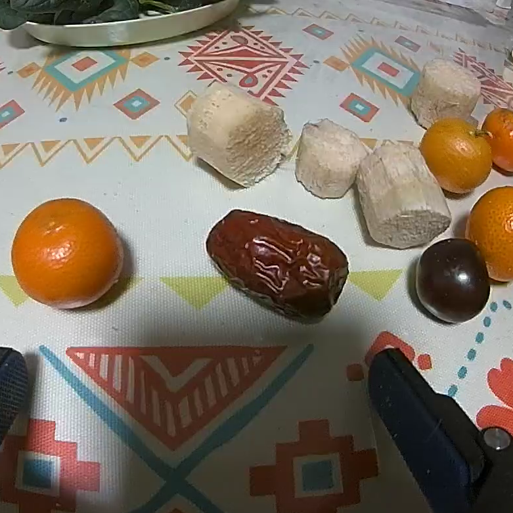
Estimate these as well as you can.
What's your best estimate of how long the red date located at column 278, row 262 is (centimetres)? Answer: 4.3 centimetres
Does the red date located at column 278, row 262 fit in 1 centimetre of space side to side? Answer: No
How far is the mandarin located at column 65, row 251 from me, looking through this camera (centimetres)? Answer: 10.7 centimetres
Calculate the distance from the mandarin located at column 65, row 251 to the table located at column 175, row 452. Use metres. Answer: 0.064 metres
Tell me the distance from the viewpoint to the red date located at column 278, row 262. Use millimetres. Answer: 110 millimetres
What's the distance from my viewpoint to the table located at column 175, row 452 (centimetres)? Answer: 10.0 centimetres
